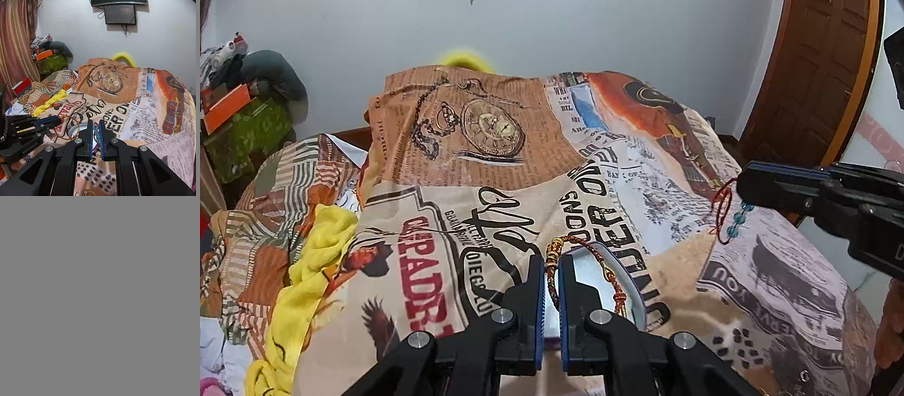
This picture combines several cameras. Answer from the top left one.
The nearer to the camera, of pixel (94, 48) and pixel (35, 140), is pixel (35, 140).
The z-distance from the camera to pixel (133, 29) is 89.6 cm.
Going straight from pixel (133, 29) to pixel (94, 48) covers 67.5 cm.
With pixel (105, 172) set to zero depth, pixel (75, 62) sits at 147.7 cm.
Measured in 3D, the distance from pixel (33, 86) to pixel (75, 62) is 100.2 cm.
